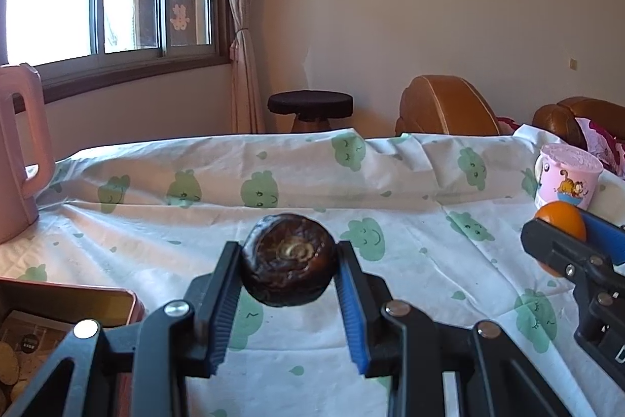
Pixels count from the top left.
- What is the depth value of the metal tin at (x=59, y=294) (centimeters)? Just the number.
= 16.2
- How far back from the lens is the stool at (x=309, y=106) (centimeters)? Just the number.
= 200.6
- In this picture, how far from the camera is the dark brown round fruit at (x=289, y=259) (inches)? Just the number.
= 4.1
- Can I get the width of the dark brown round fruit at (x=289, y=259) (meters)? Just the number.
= 0.035
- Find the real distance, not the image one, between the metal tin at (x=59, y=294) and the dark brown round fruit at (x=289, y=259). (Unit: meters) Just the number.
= 0.181
